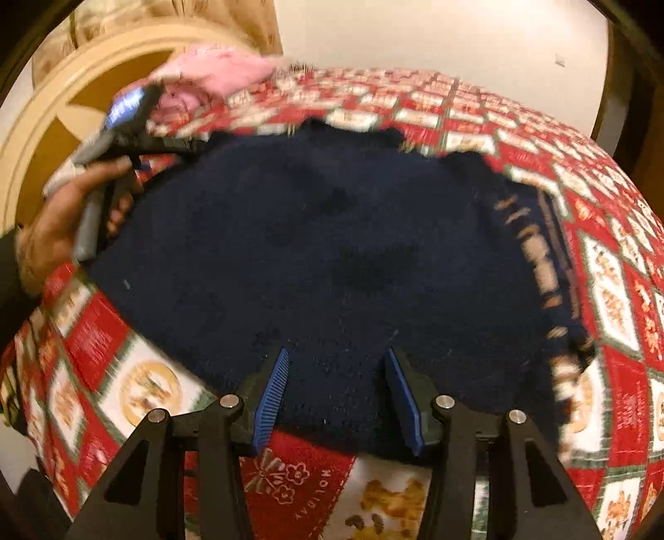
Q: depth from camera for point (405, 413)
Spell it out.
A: Eight centimetres.
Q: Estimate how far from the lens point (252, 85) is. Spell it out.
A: Seventy-one centimetres.
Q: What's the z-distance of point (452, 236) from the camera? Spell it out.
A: Seventeen centimetres.
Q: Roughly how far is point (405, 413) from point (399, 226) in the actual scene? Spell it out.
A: Thirteen centimetres.
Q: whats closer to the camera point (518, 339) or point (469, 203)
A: Point (518, 339).
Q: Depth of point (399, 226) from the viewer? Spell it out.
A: Seventeen centimetres.
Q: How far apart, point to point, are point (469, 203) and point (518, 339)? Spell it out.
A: Twelve centimetres.
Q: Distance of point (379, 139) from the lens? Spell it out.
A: Twenty-five centimetres.
